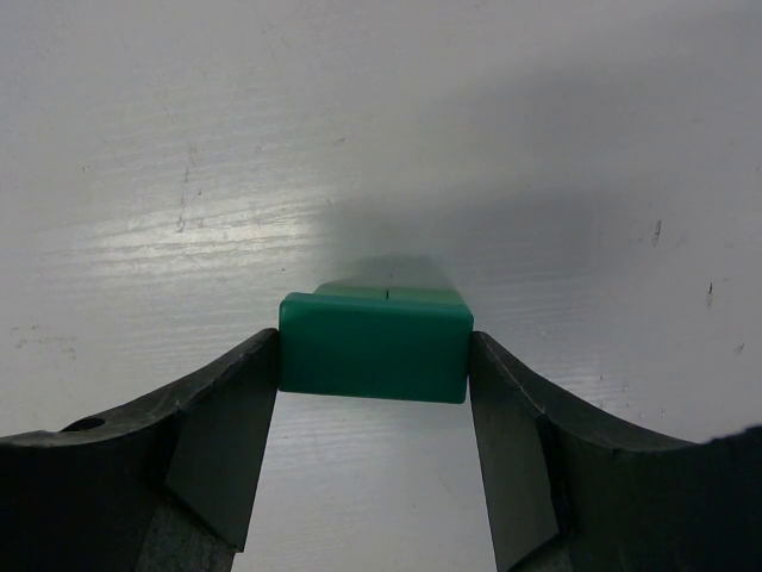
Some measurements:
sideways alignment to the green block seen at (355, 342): 5 mm left
